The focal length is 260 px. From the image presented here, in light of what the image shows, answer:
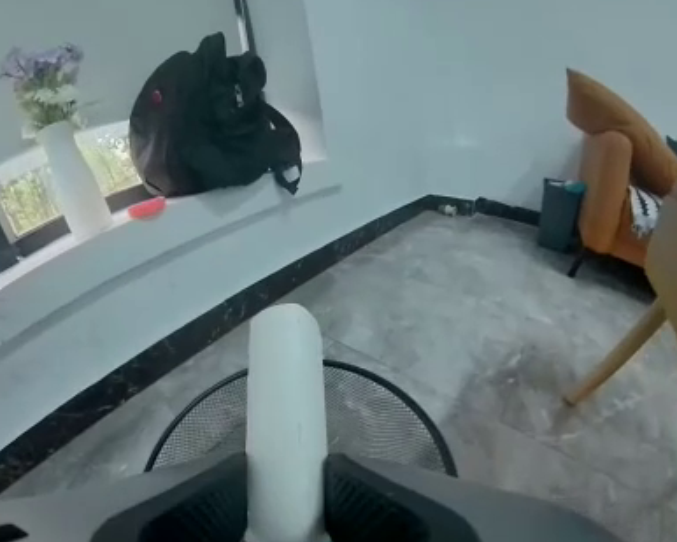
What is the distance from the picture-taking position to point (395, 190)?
1.300 meters

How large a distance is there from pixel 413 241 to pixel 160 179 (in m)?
1.014

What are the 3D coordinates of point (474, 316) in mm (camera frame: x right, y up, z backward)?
(380, -115, -711)

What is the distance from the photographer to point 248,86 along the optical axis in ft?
1.613

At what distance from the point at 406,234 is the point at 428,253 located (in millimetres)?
231

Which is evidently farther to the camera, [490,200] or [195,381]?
[490,200]

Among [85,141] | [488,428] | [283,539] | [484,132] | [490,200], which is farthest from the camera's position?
[490,200]

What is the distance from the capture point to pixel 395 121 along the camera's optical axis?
115.7 centimetres

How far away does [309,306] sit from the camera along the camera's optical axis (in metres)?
0.790

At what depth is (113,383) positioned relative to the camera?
1.438ft

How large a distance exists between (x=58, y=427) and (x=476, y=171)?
201.9 centimetres

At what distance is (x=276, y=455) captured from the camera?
0.293 feet

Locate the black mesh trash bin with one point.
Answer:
(411, 416)

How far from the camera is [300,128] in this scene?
858mm

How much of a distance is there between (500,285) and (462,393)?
0.510 metres

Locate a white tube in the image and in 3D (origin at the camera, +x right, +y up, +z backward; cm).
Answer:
[283,393], at (-2.3, -5.2, -10.2)

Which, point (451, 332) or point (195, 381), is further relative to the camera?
point (451, 332)

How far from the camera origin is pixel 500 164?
1408 millimetres

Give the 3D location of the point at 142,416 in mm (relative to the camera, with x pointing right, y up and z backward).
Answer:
(-434, -316, -433)
